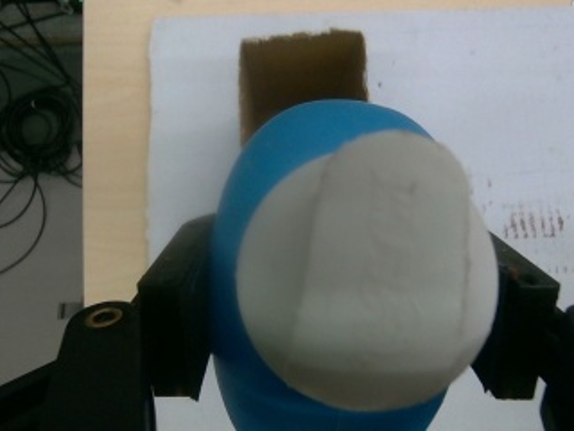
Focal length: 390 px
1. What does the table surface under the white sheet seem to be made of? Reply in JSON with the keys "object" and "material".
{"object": "table surface", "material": "wood"}
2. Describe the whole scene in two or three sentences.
A black gripper holds a rounded blue and white object close to the camera, above a white sheet on a pale wooden surface. Behind the object is a brown, open, box-like thing, and the sheet has some reddish-brown marks on the right. Dark cables lie coiled in the area past the left edge of the table.
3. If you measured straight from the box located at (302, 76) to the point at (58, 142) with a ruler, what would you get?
about 103.4 centimetres
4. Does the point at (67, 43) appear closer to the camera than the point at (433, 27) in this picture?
no
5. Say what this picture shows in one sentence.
A black gripper is holding a rounded blue and white object over a white sheet on a table, with a brown open box-like thing just behind it.
